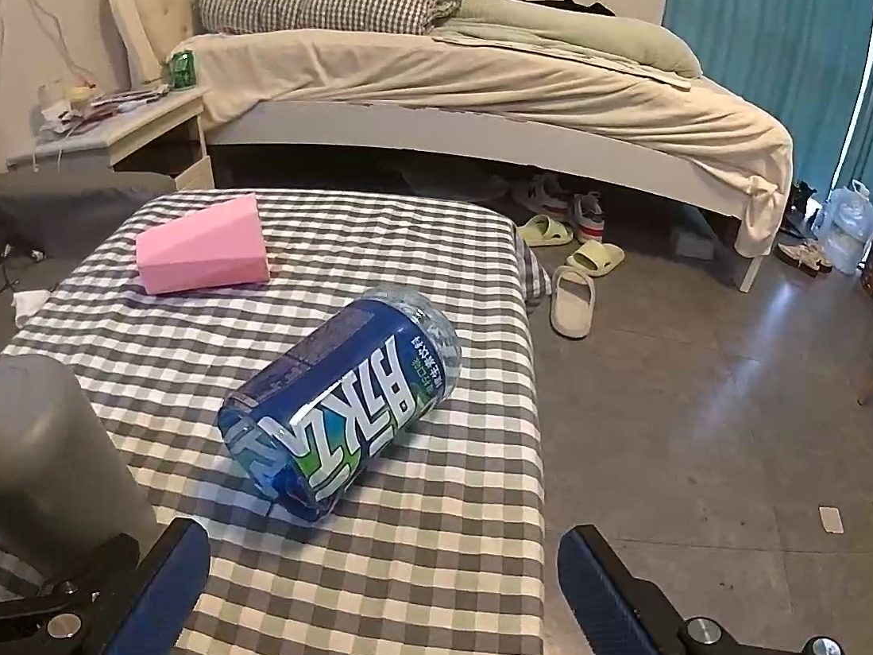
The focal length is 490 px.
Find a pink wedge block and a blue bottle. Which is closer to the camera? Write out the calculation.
Pink wedge block: pixel (204, 248), depth: about 32.2 cm
Blue bottle: pixel (343, 415), depth: about 19.9 cm
Comparison: 19.9 < 32.2
Closer to the camera: blue bottle
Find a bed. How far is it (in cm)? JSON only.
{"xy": [466, 73], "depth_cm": 111.7}
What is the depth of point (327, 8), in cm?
115.5
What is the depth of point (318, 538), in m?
0.220
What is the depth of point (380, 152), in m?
1.720
